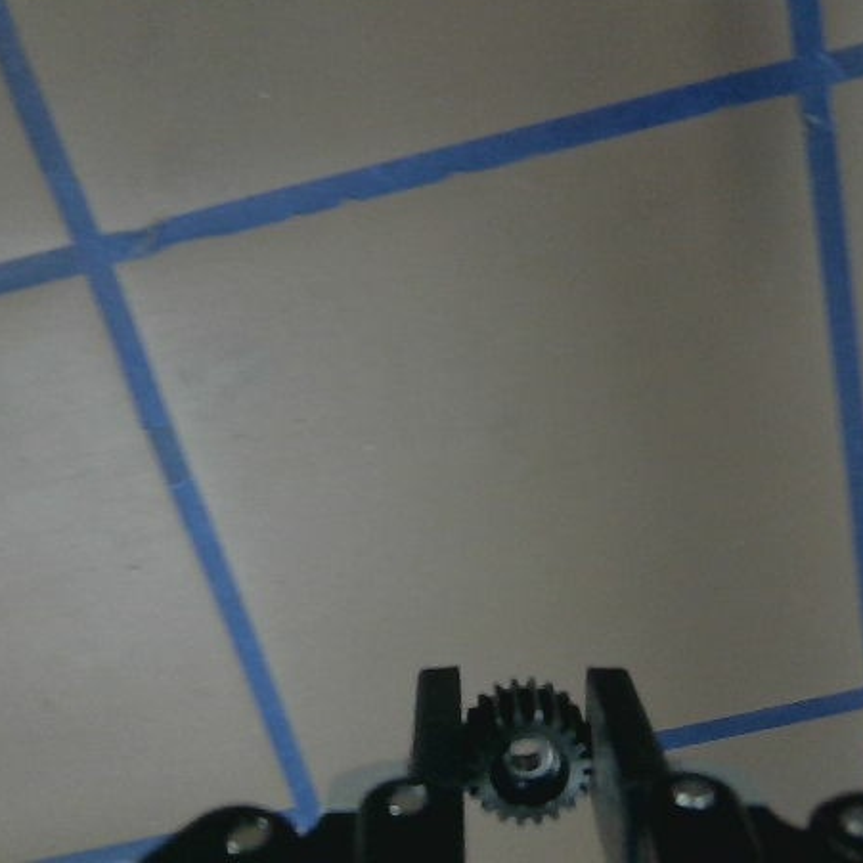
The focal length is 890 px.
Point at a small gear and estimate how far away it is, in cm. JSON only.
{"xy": [527, 733], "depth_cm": 15.0}
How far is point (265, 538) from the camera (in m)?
0.329
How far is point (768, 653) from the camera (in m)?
0.350
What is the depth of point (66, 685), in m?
0.349
